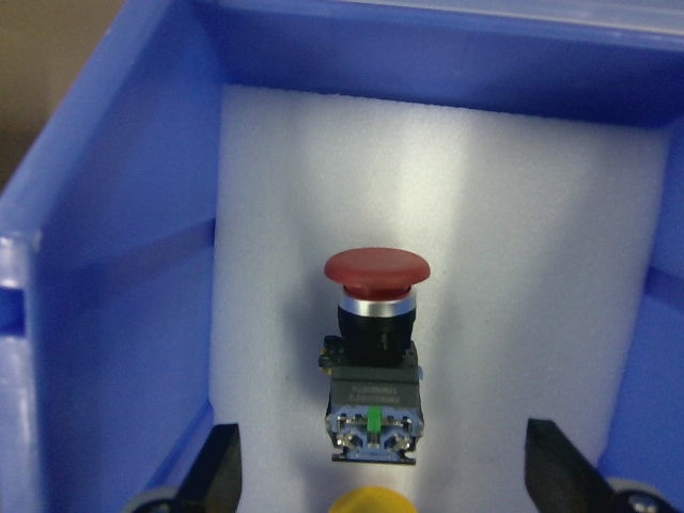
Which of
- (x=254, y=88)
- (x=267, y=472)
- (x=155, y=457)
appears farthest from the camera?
(x=267, y=472)

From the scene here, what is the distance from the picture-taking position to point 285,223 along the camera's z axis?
204mm

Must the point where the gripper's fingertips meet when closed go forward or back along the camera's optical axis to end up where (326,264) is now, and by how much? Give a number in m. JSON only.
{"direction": "forward", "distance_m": 0.029}

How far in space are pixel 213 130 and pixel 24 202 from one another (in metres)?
0.095

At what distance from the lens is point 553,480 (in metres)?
0.127

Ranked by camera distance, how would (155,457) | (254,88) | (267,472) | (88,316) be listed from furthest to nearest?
(267,472) → (254,88) → (155,457) → (88,316)

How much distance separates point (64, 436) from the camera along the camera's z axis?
11.3cm

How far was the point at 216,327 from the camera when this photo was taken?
21.3cm

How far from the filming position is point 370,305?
0.174m

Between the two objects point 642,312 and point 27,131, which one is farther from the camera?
point 27,131

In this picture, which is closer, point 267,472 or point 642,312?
point 642,312

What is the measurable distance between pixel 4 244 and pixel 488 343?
173 mm

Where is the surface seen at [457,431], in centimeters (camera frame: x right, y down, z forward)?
(5.0, 7.6, 21.7)

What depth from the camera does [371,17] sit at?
0.494 ft

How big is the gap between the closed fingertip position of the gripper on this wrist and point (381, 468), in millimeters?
73

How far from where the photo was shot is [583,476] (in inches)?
4.49

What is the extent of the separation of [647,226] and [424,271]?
0.297 feet

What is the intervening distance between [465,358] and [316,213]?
0.287 feet

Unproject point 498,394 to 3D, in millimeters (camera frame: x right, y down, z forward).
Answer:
(66, 59, 212)

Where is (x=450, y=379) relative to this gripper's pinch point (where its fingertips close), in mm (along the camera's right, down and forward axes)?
(34, -5, 52)

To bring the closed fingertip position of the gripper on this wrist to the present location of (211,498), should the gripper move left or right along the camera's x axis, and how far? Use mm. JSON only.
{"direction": "left", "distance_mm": 42}

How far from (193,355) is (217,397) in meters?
0.034

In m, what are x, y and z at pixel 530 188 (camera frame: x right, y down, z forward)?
(0.073, -0.027, 0.195)

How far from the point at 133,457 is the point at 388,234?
12.0 centimetres

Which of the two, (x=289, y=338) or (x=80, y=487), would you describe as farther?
(x=289, y=338)

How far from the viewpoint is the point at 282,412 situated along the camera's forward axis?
22.0 cm

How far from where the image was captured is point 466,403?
21.4 cm
